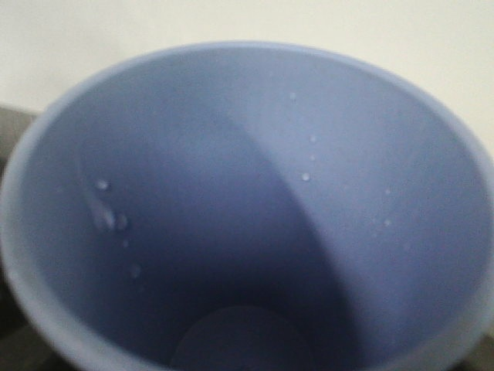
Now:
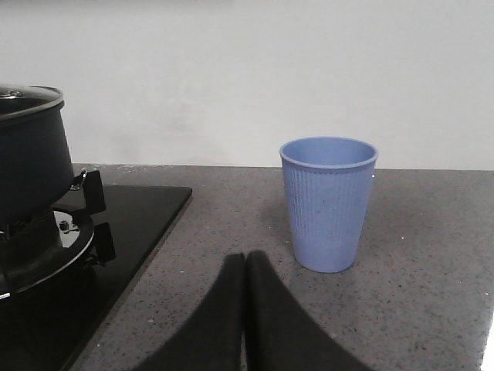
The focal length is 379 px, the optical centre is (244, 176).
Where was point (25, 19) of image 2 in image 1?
out of view
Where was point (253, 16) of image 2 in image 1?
out of view
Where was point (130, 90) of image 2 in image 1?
[97, 22]
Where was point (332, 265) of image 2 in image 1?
out of view
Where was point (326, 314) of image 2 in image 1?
out of view
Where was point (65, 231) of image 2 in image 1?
out of view
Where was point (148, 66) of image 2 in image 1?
out of view
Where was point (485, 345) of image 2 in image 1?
out of view
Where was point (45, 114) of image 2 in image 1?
out of view
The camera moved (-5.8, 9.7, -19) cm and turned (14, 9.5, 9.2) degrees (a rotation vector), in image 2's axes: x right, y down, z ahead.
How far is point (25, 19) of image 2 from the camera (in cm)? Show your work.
In image 1: out of view, so can't triangulate
Estimated depth ≈ 54.8 cm
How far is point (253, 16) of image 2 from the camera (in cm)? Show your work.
In image 1: out of view, so can't triangulate
Estimated depth ≈ 51.1 cm
